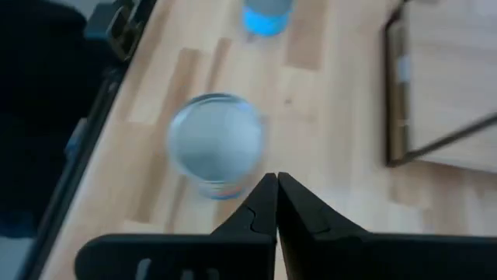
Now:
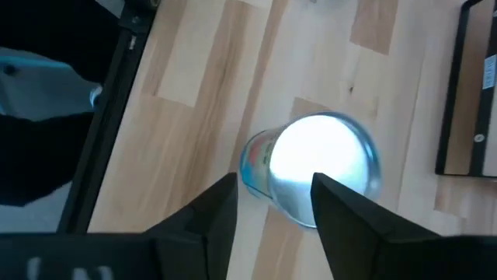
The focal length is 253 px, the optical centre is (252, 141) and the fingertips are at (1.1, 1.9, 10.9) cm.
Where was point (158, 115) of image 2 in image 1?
[126, 135]
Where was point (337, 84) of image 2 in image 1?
[276, 99]
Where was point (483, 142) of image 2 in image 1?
[405, 125]
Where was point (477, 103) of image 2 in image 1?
[399, 94]
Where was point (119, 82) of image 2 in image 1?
[98, 116]
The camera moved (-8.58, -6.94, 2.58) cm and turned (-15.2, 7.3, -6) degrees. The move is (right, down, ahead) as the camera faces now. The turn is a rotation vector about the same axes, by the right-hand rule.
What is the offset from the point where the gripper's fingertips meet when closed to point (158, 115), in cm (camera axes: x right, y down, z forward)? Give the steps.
Match in image 1: (126, 135)
Lens distortion: small
Corrected for the turn = (126, 135) rotated by (15.2, -7.3, 6) degrees = (80, 45)
Parallax in x = 80 - 158 = -78 px
Pixels from centre = 80 - 252 = -172 px
Depth = (focal length · move right - pixels from centre · move ahead) / parallax = (253 · (-8.58) - (-172) · 2.58) / (-78) = (-2170.74 - (-443.76)) / (-78) = -1726.98 / (-78) = 22.1 cm
Right of the camera = (x - centre x) · depth / focal length = (158 - 252) · 22.1 / 253 = -8.2 cm
Down from the camera = (y - centre y) · depth / focal length = (115 - 141) · 22.1 / 253 = -2.3 cm
Offset = (right, down, depth) - fingertips = (-8.2, -2.3, 22.1) - (1.1, 1.9, 10.9) = (-9.3, -4.2, 11.2) cm
Would the fingertips close on that exact spot? no
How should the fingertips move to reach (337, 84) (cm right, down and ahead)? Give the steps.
Match in image 1: (276, 99)
Lens distortion: small
Corrected for the turn = (276, 99) rotated by (15.2, -7.3, 6) degrees = (253, 27)
Parallax in x = 253 - 337 = -84 px
Pixels from centre = 253 - 252 = 1 px
Depth = (focal length · move right - pixels from centre · move ahead) / parallax = (253 · (-8.58) - 1 · 2.58) / (-84) = (-2170.74 - 2.58) / (-84) = -2173.32 / (-84) = 25.9 cm
Right of the camera = (x - centre x) · depth / focal length = (337 - 252) · 25.9 / 253 = 8.7 cm
Down from the camera = (y - centre y) · depth / focal length = (84 - 141) · 25.9 / 253 = -5.8 cm
Offset = (right, down, depth) - fingertips = (8.7, -5.8, 25.9) - (1.1, 1.9, 10.9) = (7.6, -7.7, 15.0) cm
Would the fingertips close on that exact spot? no
